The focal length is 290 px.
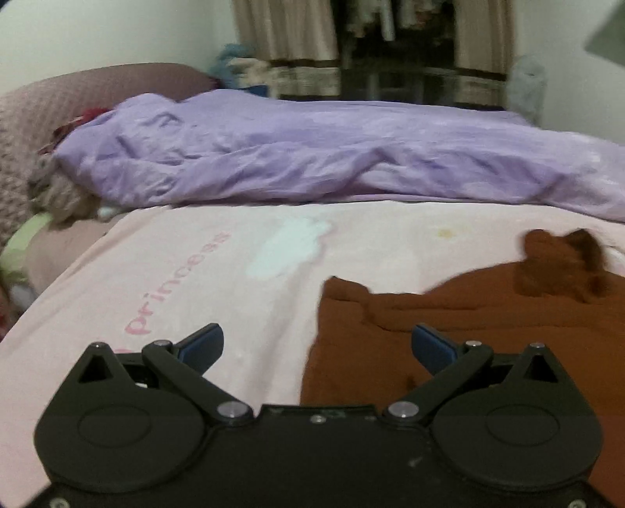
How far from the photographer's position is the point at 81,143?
518mm

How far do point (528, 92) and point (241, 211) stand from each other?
2.47 metres

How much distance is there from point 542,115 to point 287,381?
104.72 inches

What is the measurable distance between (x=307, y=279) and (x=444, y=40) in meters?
3.33

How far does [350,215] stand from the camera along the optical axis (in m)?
0.43

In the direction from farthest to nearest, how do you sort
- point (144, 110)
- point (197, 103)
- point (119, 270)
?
point (197, 103) > point (144, 110) > point (119, 270)

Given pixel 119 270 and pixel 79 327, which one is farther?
pixel 119 270

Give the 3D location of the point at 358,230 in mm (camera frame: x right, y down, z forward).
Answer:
(53, -33, 397)

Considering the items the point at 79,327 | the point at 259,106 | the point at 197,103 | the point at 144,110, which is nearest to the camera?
the point at 79,327

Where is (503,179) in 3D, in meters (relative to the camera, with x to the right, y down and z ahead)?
(0.344, -0.140, 0.457)

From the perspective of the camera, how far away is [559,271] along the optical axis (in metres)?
0.22

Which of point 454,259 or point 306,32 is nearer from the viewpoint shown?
point 454,259

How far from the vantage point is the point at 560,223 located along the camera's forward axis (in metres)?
0.38

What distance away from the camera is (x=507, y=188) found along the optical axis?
0.45 meters

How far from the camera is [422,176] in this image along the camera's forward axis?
18.86 inches

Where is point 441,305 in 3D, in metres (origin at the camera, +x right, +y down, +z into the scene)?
(0.103, 0.043, 0.229)

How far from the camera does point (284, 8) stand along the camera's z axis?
5.576 feet

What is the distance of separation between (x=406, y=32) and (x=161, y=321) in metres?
3.30

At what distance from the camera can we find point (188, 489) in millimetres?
34

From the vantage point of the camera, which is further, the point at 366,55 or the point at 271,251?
the point at 366,55

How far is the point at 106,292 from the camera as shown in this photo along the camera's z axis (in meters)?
0.31

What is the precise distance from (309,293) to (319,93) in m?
2.17

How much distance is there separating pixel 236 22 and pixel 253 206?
99.74 inches
